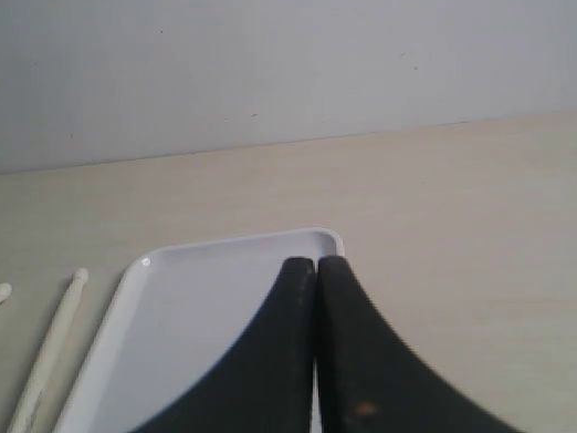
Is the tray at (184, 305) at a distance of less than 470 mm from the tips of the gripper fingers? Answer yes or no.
yes
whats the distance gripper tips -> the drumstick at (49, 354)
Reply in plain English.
The drumstick at (49, 354) sits 371 mm from the gripper's fingertips.
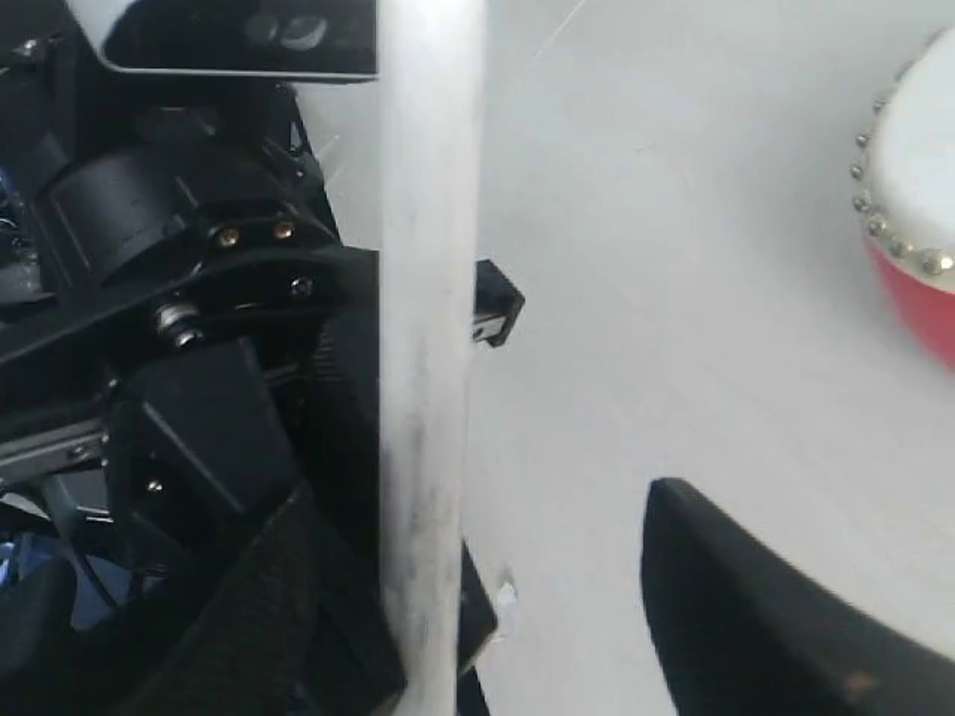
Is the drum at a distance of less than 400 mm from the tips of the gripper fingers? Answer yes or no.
yes
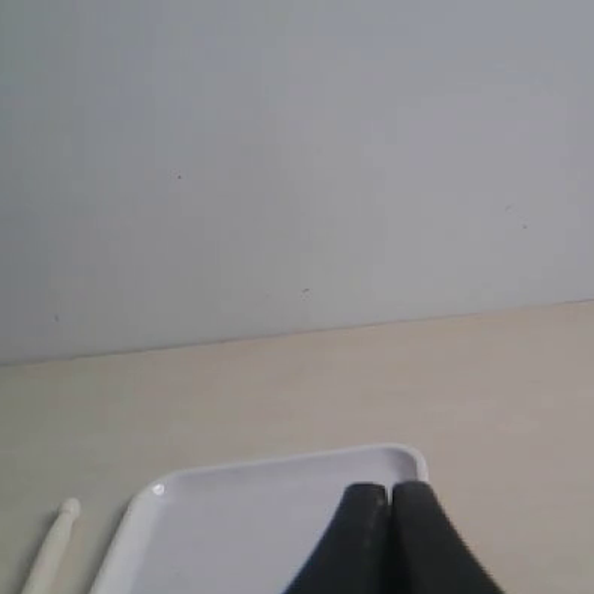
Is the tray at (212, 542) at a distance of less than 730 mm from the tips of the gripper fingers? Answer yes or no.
yes
